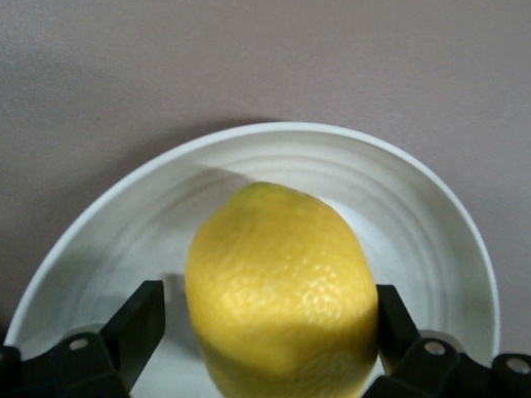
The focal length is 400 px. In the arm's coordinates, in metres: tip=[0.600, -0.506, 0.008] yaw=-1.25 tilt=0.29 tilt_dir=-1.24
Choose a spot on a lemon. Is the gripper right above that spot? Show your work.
Lemon: pixel (282, 291)
Spot straight below the gripper: (269, 306)
Offset right in the image ≈ -0.006 m (as if seen from straight overhead; perspective puts the point's pixel right of the landing spot)
Offset up in the image ≈ 0.028 m
Image right, in the arm's axes = (cos(yaw), sin(yaw)) = (cos(-1.25), sin(-1.25)) = (0.315, -0.949)
Image up, in the arm's axes = (-sin(yaw), cos(yaw)) = (0.949, 0.315)
Move = offset right · image right + offset up · image up = -0.006 · (0.315, -0.949) + 0.028 · (0.949, 0.315) = (0.025, 0.015) m
New position = tip + move = (0.600, -0.506) + (0.025, 0.015) = (0.625, -0.491) m
Distance to move = √(0.025² + 0.015²) = 0.029 m
Lined up (within 0.02 m)? 0.029 ≥ 0.02, so no
